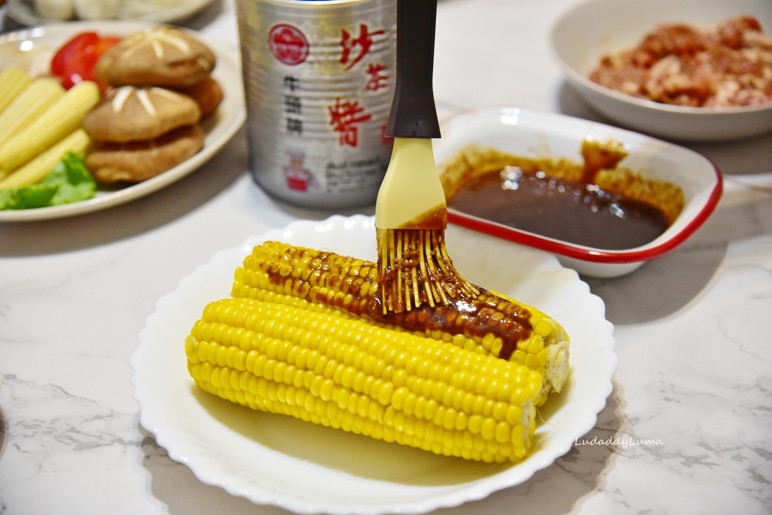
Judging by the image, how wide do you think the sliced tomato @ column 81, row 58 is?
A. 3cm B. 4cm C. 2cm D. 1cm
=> B. 4cm
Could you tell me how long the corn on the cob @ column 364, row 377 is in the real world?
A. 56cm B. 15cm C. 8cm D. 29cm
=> B. 15cm
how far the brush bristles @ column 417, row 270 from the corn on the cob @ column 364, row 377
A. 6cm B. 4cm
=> A. 6cm
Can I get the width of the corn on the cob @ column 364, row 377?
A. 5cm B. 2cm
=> A. 5cm
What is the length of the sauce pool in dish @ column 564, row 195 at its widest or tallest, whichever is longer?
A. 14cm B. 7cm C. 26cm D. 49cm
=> A. 14cm
